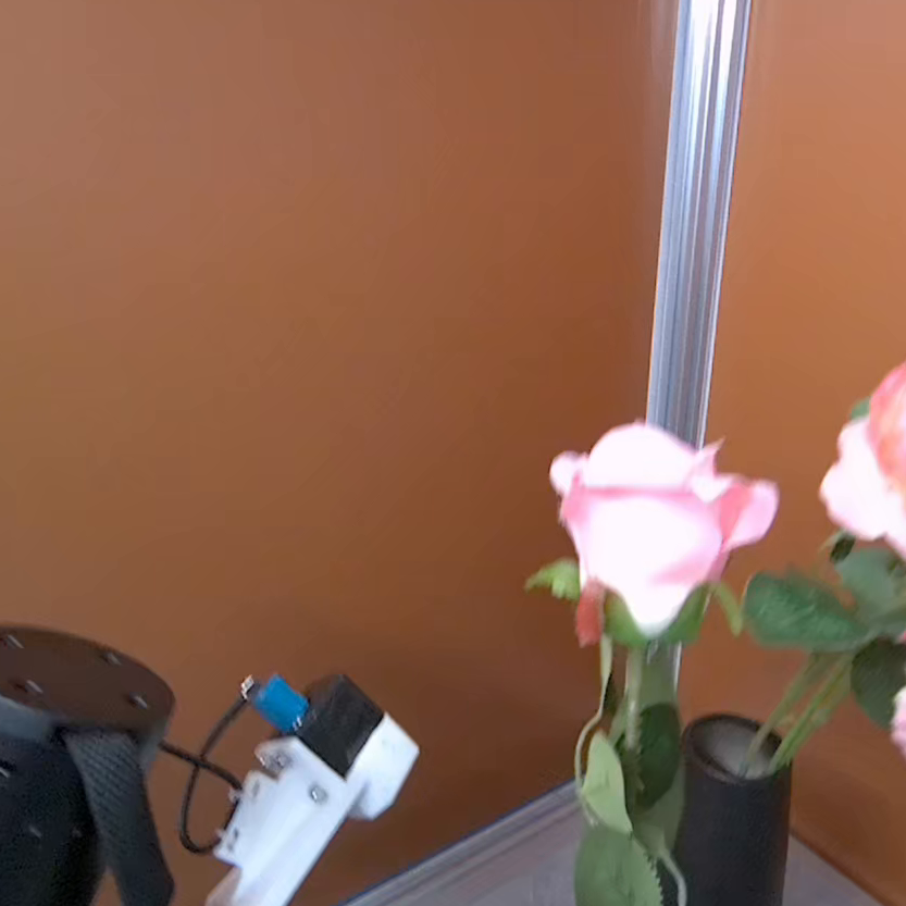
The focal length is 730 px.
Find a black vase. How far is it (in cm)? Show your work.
Position in the image: (737, 813)
Endpoints: (682, 872), (782, 885)
Size in the image = √((782 − 682)² + (885 − 872)²) = 101 px
Actual size ≈ 6.5 cm
Depth = focal length × actual size / size in the image = 730 × 6.5 / 101 = 47.0 cm
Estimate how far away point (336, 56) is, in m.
0.464
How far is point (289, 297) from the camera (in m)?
0.495
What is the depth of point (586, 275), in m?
0.629
